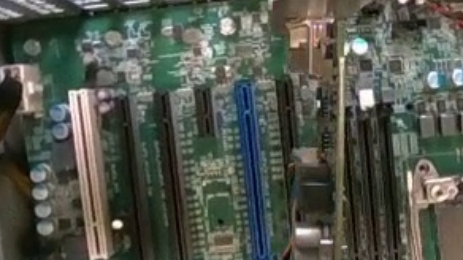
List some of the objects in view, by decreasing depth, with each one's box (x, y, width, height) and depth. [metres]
black memory slot: [193, 86, 23, 52], 0.313 m
black memory slot: [276, 76, 21, 98], 0.308 m

